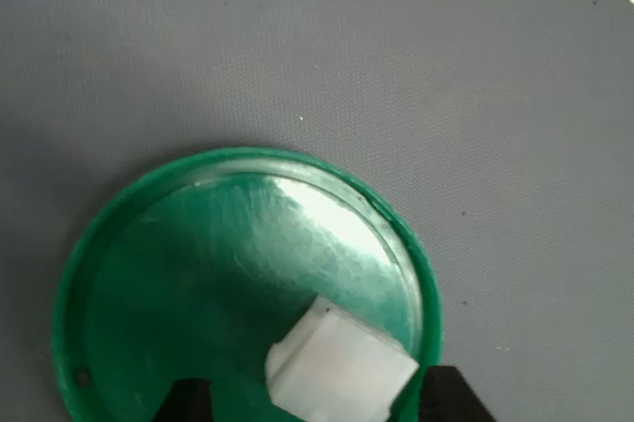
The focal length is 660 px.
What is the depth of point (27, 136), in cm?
14.6
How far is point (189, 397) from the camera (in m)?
0.112
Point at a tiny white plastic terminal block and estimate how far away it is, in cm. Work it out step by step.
Pixel: (338, 372)
Edges: (281, 340), (391, 404)
Size in pixels = √((391 − 281)² + (404 − 340)²) = 127 px
True size ≈ 2.8 cm
Distance from the camera = focal length × true size ÷ size in pixels = 660 × 2.8 ÷ 127 = 14.6 cm
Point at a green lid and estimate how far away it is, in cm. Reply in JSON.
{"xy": [206, 259], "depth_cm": 15.5}
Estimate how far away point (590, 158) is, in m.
0.160
